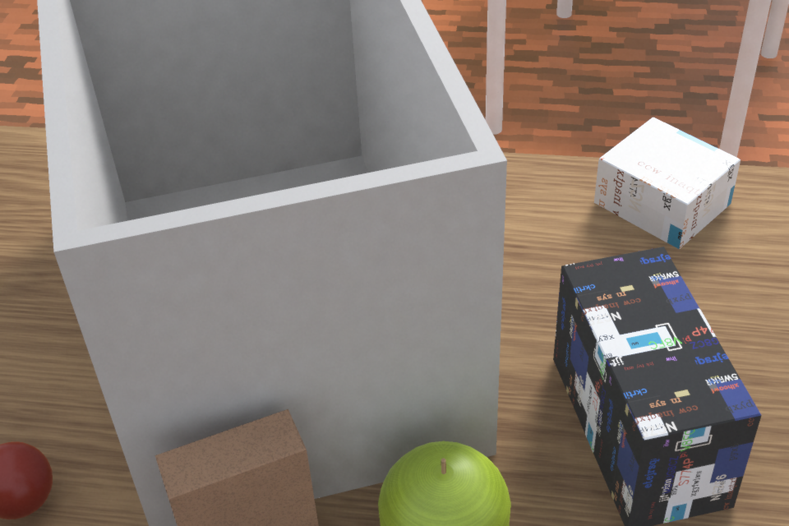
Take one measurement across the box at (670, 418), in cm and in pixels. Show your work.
Actual span ≈ 15.2 cm
Endpoints: (602, 258), (710, 512)
Apparent span = √((710 − 602)² + (512 − 258)²) = 276 px
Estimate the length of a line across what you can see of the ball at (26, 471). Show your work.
Actual span ≈ 3.9 cm
Endpoints: (26, 444), (26, 515)
Apparent span = 515 − 444 = 71 px
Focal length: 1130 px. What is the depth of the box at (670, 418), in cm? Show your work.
Distance = focal length × actual span ÷ apparent span = 1130 × 15.2 ÷ 276 = 62.2 cm
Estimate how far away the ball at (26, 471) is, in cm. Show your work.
Distance = focal length × actual span ÷ apparent span = 1130 × 3.9 ÷ 71 = 62.1 cm
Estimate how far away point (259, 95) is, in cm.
79.7
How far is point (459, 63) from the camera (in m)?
2.03
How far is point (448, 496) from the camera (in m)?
0.56
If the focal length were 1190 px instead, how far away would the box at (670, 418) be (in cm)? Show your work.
Distance = focal length × actual span ÷ apparent span = 1190 × 15.2 ÷ 276 = 65.5 cm
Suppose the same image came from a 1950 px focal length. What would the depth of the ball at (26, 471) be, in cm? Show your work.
Distance = focal length × actual span ÷ apparent span = 1950 × 3.9 ÷ 71 = 107.1 cm
